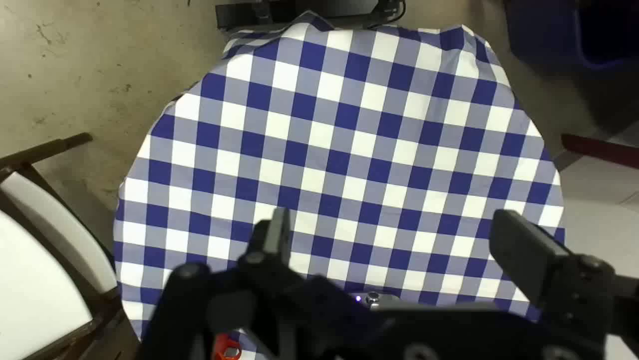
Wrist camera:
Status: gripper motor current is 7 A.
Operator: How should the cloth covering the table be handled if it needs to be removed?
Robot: Clear items off it, then lift gently.
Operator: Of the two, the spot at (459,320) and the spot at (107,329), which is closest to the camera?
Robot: spot at (459,320)
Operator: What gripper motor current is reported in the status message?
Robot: The reported gripper motor current is 7 A.
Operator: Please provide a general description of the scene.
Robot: The photo looks down on a table covered with a blue and white checkered cloth, with dark gripper parts in the foreground. A chair with a pale seat stands to the left, and a dark blue container is visible in the upper right corner. A small red-orange object is partly visible near the bottom edge.
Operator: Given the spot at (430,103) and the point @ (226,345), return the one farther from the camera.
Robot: point @ (226,345)
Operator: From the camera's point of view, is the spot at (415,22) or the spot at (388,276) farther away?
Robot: spot at (415,22)
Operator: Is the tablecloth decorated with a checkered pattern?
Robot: Yes, it is checkered.
